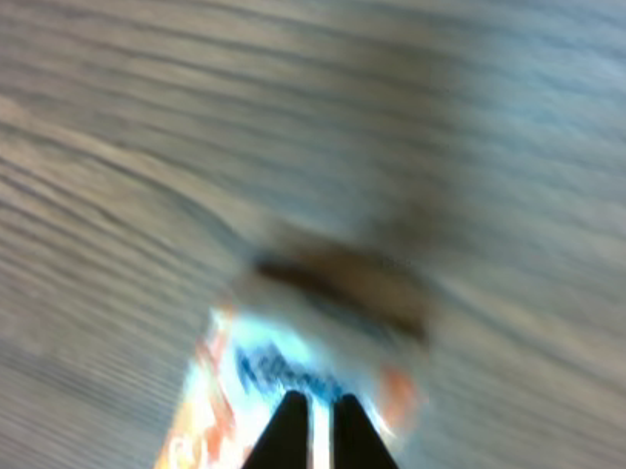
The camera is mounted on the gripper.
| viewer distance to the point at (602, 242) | 11.6 centimeters |
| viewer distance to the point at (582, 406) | 12.6 centimeters |
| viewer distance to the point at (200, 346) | 14.4 centimeters |
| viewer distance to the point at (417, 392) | 13.4 centimeters |
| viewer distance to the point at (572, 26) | 10.7 centimeters |
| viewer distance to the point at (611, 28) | 10.6 centimeters |
